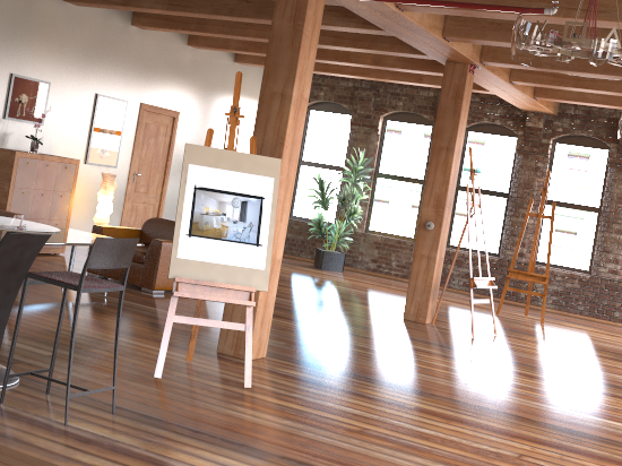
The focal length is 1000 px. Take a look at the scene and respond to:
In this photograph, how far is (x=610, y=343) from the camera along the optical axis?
1302cm

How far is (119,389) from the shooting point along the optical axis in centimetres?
618

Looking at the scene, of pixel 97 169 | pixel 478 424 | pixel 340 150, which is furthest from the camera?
pixel 340 150

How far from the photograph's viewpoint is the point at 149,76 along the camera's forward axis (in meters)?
14.2

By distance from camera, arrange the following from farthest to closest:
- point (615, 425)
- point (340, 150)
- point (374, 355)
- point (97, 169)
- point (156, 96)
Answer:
point (340, 150)
point (156, 96)
point (97, 169)
point (374, 355)
point (615, 425)

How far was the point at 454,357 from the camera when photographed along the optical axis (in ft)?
31.6

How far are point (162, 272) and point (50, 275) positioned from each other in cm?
505

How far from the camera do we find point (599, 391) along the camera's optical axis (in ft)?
29.9

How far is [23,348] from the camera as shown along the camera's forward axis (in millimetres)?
6847

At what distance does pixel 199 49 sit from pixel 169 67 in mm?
846

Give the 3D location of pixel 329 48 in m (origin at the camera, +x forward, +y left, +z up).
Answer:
(12.56, -0.24, 2.34)

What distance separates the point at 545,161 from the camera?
633 inches

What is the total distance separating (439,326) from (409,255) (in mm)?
5205

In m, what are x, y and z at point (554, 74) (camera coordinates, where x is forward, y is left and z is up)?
(12.64, -3.09, 2.02)

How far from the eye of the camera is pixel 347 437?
5.98 m

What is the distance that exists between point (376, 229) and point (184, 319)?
426 inches

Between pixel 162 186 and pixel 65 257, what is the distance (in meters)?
2.99

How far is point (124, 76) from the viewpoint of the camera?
13681mm

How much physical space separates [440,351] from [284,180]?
3.03 m

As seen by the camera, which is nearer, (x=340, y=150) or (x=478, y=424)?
(x=478, y=424)

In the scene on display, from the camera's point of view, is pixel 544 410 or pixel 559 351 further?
pixel 559 351

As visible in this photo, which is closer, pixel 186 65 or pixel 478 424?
pixel 478 424

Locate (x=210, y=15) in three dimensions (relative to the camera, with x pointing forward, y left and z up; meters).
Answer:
(11.40, 1.15, 2.51)
